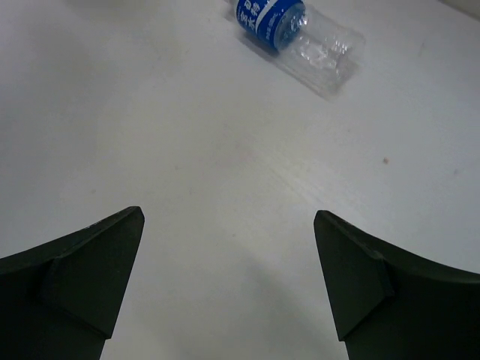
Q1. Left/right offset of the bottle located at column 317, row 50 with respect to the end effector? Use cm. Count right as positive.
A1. 10.8

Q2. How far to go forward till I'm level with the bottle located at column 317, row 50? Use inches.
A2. 12.0

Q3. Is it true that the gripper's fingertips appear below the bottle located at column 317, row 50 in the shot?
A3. yes

